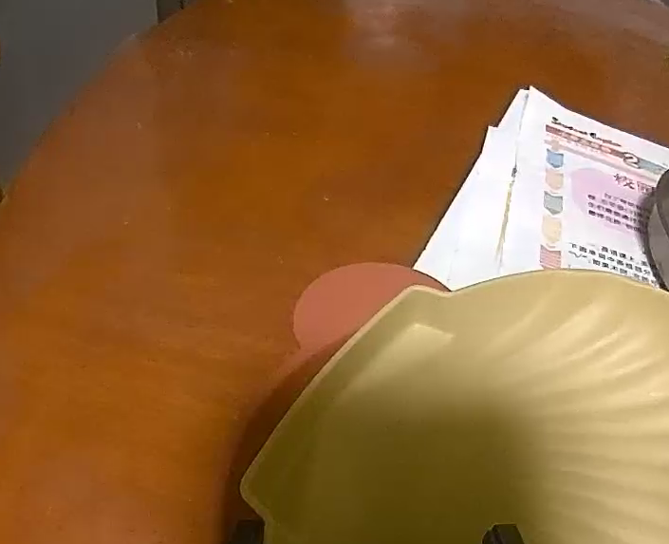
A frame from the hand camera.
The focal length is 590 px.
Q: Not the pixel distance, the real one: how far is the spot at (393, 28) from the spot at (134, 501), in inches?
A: 13.4in
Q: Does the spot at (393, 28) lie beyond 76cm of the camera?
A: no
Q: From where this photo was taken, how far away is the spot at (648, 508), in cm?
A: 12.3cm
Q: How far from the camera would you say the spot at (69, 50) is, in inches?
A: 31.5in
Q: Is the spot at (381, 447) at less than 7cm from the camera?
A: no
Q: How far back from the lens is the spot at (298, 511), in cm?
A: 11.6cm
